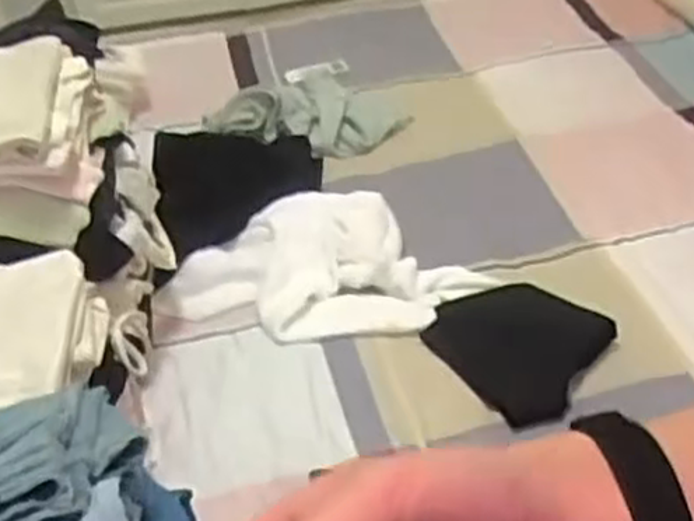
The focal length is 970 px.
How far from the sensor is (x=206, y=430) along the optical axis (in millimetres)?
1322

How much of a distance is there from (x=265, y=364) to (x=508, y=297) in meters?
0.374

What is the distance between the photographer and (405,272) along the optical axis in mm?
1466

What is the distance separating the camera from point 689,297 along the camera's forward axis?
1.569 m

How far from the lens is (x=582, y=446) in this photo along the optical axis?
1.092ft

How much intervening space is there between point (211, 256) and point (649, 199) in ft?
2.799

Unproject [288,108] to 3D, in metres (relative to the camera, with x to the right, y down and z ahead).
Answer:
(-0.115, -0.300, 1.907)

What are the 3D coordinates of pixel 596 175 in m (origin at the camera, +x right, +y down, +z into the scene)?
(0.466, -0.158, 1.795)

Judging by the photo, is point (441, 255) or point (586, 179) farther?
point (441, 255)

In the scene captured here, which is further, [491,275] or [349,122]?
[349,122]

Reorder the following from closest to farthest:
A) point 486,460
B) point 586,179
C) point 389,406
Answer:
1. point 486,460
2. point 389,406
3. point 586,179

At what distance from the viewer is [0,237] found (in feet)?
3.977

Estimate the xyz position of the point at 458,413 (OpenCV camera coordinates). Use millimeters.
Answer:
(152, 210, 1320)

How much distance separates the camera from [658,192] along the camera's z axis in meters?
1.825

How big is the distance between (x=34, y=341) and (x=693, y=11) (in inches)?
60.39

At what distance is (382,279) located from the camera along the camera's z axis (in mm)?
1481

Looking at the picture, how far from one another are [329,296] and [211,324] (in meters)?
0.190

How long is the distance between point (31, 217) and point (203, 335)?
14.07 inches

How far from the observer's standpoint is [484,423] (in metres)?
1.301

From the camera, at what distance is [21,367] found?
1.015 meters

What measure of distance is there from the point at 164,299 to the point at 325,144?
1.683 ft

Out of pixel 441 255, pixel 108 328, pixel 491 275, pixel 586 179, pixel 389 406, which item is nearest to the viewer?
pixel 108 328

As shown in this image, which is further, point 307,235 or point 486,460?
point 307,235
